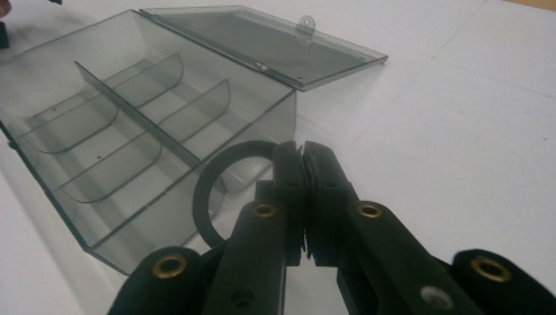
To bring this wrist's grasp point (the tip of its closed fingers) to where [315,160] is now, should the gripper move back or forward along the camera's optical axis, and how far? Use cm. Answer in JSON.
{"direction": "back", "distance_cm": 1.9}

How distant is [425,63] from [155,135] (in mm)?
225

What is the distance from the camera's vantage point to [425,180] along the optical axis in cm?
16.8

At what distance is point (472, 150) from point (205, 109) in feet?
0.595

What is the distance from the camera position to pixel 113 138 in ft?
0.665

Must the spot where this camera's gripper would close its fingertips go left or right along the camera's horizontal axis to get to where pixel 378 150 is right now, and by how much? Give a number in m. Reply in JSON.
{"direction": "right", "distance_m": 0.057}

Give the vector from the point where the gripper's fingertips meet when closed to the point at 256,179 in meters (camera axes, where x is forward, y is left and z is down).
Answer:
(0.060, 0.021, 0.004)

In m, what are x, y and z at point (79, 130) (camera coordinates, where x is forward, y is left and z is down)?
(0.196, 0.137, -0.019)

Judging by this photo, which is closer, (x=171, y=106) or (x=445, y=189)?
(x=445, y=189)

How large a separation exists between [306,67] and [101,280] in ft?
0.683

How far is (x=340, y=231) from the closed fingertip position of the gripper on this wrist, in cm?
4.1

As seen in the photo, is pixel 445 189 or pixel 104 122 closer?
pixel 445 189

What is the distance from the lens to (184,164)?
0.601ft

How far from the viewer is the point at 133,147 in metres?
0.194

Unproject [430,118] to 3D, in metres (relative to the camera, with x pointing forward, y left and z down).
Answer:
(0.200, -0.109, -0.028)

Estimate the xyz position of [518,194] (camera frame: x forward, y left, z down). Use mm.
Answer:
(160, -137, 21)

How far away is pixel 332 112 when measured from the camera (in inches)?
8.23

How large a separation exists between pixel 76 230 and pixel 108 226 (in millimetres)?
53

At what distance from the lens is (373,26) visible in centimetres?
28.7

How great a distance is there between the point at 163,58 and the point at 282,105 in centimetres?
15.4

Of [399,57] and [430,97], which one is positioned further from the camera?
[399,57]

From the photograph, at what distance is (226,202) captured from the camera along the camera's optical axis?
164 millimetres

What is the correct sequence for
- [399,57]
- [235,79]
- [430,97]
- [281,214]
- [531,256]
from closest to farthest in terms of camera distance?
[281,214] < [531,256] < [235,79] < [430,97] < [399,57]

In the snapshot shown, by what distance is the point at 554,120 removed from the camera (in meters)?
0.195

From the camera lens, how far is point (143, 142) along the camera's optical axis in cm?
19.4

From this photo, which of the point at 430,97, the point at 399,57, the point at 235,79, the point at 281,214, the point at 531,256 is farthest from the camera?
the point at 399,57
